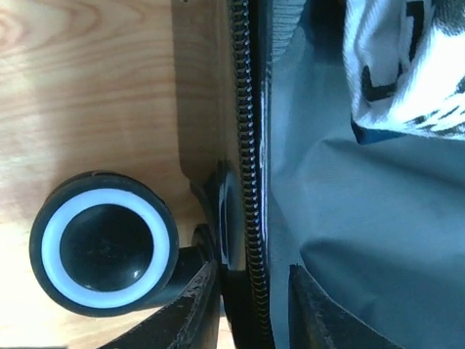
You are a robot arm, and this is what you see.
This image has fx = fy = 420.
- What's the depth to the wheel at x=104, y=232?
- Estimated at 16cm.
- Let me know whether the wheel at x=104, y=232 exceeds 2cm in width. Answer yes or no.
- Yes.
